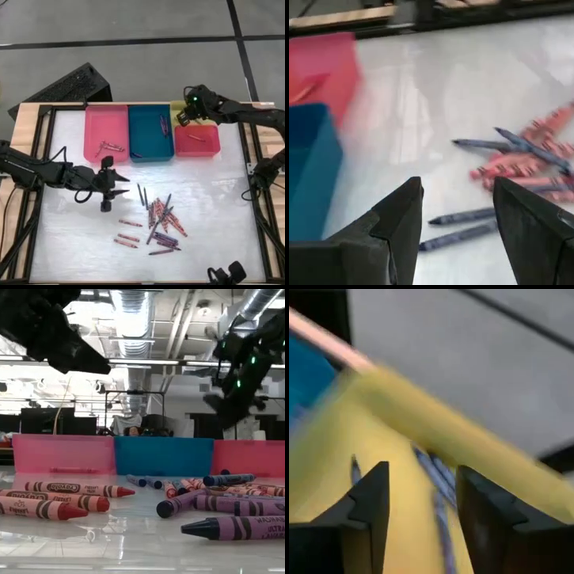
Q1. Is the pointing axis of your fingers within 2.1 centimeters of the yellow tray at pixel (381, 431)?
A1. No.

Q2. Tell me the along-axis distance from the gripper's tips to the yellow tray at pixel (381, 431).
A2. It's 11.3 centimeters.

